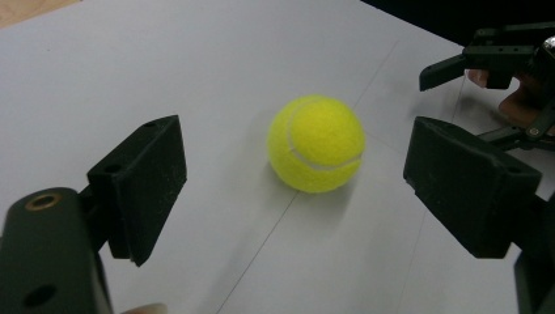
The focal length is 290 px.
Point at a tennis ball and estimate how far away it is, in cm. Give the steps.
Location: (314, 143)
Edges: (302, 189), (328, 97)
Size in pixels = √((328 - 302)² + (189 - 97)²) = 96 px
Physical size ≈ 6.1 cm
Depth = focal length · physical size / size in pixels = 290 · 6.1 / 96 = 18.4 cm
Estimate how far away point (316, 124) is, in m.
0.169
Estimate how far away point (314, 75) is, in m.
0.298
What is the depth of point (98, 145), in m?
0.204
